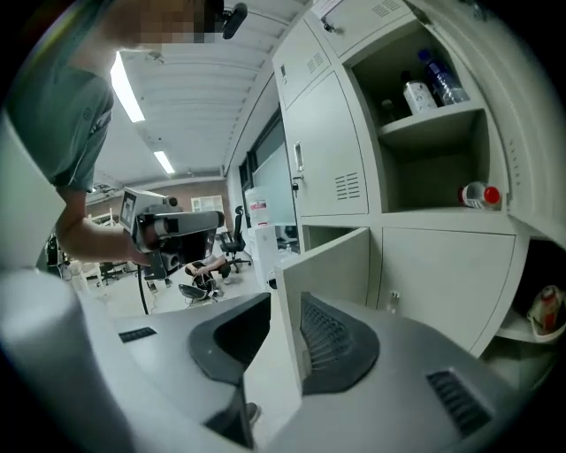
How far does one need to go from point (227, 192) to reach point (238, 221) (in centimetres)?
238.5

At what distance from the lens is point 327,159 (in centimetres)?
34.3

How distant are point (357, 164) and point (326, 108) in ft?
0.645

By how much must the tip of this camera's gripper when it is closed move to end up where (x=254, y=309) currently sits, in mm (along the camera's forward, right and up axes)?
(-25, -13, -3)

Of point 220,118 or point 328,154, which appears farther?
point 220,118

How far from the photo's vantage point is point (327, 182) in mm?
361

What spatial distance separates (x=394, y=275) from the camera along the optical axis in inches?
9.09

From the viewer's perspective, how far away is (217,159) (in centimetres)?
346.5

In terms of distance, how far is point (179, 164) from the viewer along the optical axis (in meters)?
3.002

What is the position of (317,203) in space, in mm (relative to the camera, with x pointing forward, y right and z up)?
(413, 106, 72)

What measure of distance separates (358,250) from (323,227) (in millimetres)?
276

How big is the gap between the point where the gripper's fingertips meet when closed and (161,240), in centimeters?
21.0

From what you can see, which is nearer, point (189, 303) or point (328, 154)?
point (328, 154)

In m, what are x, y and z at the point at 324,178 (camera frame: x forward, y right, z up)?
(0.368, 0.118, 0.141)

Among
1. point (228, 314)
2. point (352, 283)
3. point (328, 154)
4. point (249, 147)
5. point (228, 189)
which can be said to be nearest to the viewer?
point (228, 314)

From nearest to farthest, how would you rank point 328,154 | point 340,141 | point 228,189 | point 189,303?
point 340,141
point 328,154
point 189,303
point 228,189

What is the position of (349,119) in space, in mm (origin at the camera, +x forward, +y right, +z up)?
(253, 160, 259)

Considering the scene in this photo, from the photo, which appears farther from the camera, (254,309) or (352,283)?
(352,283)

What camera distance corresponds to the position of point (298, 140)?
0.427 metres

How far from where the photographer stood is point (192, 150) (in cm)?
263.6

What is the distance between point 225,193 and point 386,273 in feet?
15.446

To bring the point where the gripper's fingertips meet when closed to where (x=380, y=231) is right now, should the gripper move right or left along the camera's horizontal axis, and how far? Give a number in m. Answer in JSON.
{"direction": "right", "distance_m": 0.217}

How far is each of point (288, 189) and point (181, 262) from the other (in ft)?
5.734

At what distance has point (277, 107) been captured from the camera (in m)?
1.606

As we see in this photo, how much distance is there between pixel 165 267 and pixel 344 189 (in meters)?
0.413

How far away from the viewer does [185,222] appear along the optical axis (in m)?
0.159

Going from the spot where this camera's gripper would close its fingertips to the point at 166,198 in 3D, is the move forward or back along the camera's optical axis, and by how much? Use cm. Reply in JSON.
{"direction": "forward", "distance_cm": 8.9}
